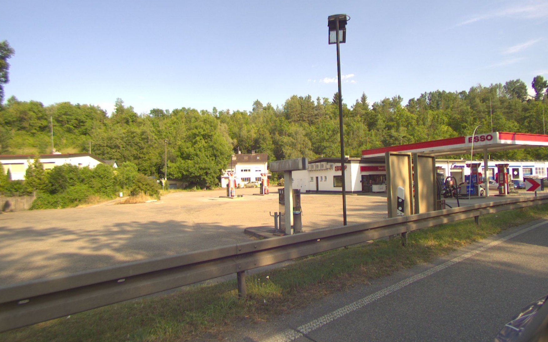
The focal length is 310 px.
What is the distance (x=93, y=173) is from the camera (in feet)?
139

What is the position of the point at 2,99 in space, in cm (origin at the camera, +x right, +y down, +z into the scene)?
(-2057, -523, 2294)

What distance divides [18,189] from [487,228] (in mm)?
48142

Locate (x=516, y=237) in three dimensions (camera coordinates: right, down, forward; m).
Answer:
(5.63, 1.49, 7.34)

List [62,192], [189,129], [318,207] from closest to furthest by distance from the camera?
1. [318,207]
2. [62,192]
3. [189,129]

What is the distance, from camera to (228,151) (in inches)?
3135

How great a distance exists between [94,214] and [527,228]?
856 inches

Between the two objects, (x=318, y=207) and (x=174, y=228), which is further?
(x=318, y=207)

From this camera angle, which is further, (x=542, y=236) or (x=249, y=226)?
(x=249, y=226)

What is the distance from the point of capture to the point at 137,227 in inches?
526

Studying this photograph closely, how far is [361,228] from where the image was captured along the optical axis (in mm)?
11789

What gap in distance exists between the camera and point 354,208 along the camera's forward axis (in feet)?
66.9

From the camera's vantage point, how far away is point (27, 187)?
125ft

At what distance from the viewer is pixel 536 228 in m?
8.46

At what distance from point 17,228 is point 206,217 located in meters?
8.61

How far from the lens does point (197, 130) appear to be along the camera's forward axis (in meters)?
68.1

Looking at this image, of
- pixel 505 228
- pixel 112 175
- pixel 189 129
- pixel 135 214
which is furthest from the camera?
pixel 189 129

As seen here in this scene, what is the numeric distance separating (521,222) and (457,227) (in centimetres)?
260

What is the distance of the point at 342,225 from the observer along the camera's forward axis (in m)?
12.6

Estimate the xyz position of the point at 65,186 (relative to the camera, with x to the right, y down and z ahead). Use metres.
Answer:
(-26.66, 1.90, 38.95)

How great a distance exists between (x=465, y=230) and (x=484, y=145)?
28.6m

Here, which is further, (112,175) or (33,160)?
(112,175)

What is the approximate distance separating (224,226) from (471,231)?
8913 mm
